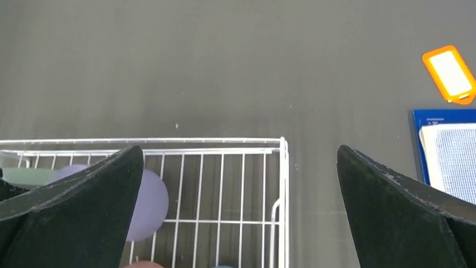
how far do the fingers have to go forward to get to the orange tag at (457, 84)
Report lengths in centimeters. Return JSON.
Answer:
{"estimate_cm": 22.8}
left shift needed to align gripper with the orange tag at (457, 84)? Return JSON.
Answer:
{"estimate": false}
